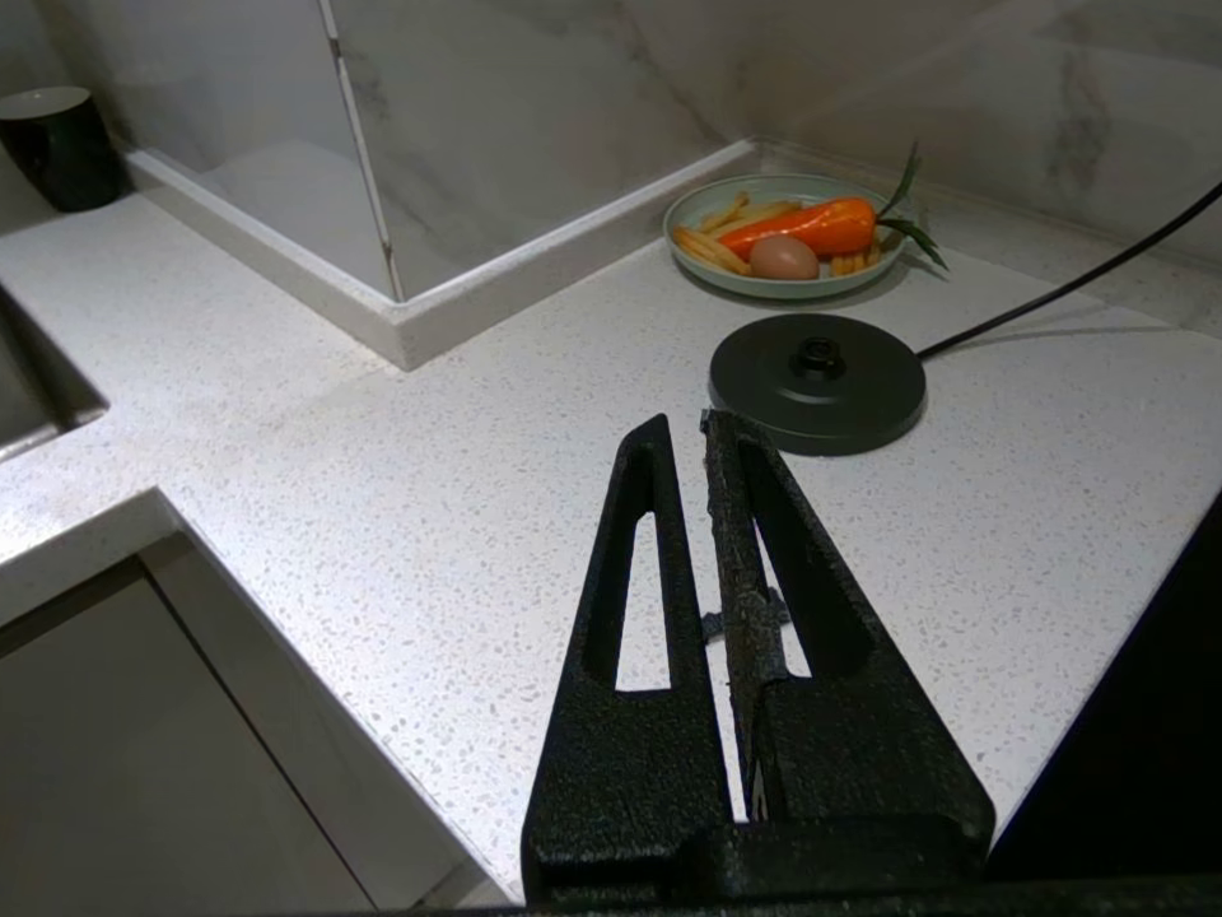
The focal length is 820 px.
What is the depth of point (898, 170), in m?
0.70
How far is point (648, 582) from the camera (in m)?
0.43
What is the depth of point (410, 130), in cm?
51.8
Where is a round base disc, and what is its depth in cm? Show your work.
Location: (816, 381)
Edges: (708, 385), (927, 385)
Apparent size = 927 - 708 = 219 px
True size ≈ 14.0 cm
Depth = focal length * true size / apparent size = 820 * 14.0 / 219 = 52.4 cm
